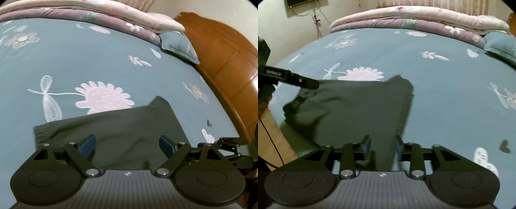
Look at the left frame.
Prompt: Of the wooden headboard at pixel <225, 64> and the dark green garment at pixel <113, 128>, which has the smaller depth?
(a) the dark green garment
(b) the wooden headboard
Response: a

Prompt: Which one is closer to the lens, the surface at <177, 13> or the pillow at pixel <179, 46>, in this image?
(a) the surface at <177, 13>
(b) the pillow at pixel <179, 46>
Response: b

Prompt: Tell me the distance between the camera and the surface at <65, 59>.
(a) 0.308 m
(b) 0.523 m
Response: a

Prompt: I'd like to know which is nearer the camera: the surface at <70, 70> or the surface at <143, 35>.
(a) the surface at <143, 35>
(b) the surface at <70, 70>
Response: b

